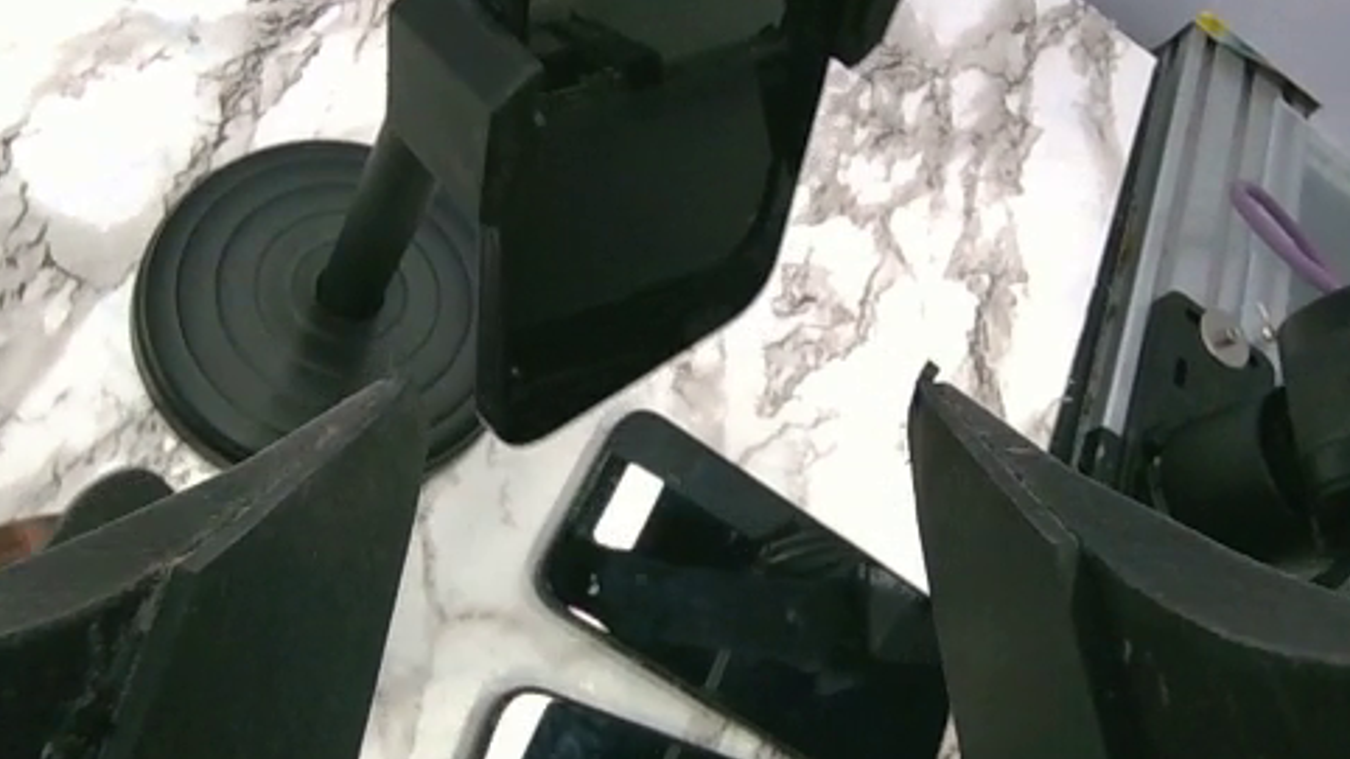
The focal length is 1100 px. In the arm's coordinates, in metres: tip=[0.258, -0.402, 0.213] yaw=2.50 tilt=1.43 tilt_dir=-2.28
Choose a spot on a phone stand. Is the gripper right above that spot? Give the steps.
Phone stand: pixel (301, 331)
Going straight down, the gripper lands at: (385, 666)
Offset right in the image ≈ -0.040 m
Offset up in the image ≈ 0.086 m
Image right, in the arm's axes = (cos(yaw), sin(yaw)) = (cos(2.50), sin(2.50)) = (-0.801, 0.598)
Image up, in the arm's axes = (-sin(yaw), cos(yaw)) = (-0.598, -0.801)
Move = offset right × image right + offset up × image up = -0.040 × (-0.801, 0.598) + 0.086 × (-0.598, -0.801) = (-0.019, -0.093) m
Goal = tip + move = (0.258, -0.402) + (-0.019, -0.093) = (0.239, -0.495) m
Distance to move = √((-0.019)² + (-0.093)²) = 0.095 m
Lined up (within 0.02 m)? 0.095 ≥ 0.02, so no
